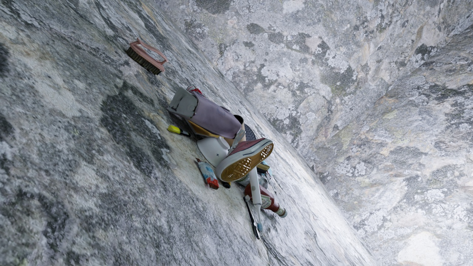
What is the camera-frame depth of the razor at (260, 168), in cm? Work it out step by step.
Edge pixels: (228, 155), (273, 145)
Physical size parallel to the image plane ≈ 15.6 cm
Size in the image = √((273 − 228)² + (155 − 145)²) = 46 px
Focal length ≈ 340 px
Distance from the camera = focal length × physical size ÷ size in the image = 340 × 15.6 ÷ 46 = 115.3 cm
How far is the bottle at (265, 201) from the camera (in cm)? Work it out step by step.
Edge pixels: (246, 185), (286, 216)
Physical size parallel to the image plane ≈ 16.6 cm
Size in the image = √((286 − 246)² + (216 − 185)²) = 51 px
Distance from the camera = focal length × physical size ÷ size in the image = 340 × 16.6 ÷ 51 = 110.7 cm
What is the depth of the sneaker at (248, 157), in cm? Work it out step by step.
Edge pixels: (218, 178), (266, 138)
Physical size parallel to the image plane ≈ 18.9 cm
Size in the image = √((266 − 218)² + (178 − 138)²) = 62 px
Distance from the camera = focal length × physical size ÷ size in the image = 340 × 18.9 ÷ 62 = 103.6 cm
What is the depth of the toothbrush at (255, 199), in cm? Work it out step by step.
Edge pixels: (251, 169), (260, 231)
Physical size parallel to the image plane ≈ 18.7 cm
Size in the image = √((260 − 251)² + (231 − 169)²) = 63 px
Distance from the camera = focal length × physical size ÷ size in the image = 340 × 18.7 ÷ 63 = 100.9 cm
